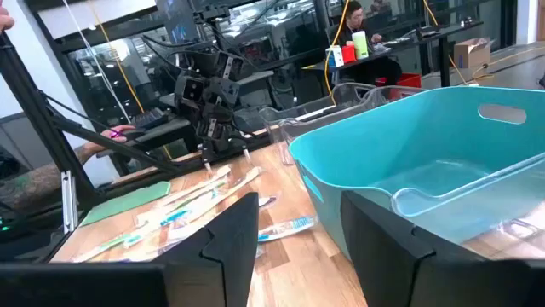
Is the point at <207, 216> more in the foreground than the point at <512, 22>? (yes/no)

Yes

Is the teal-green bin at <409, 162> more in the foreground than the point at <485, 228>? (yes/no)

No

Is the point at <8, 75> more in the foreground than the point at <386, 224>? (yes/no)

No

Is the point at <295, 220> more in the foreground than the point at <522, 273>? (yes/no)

No

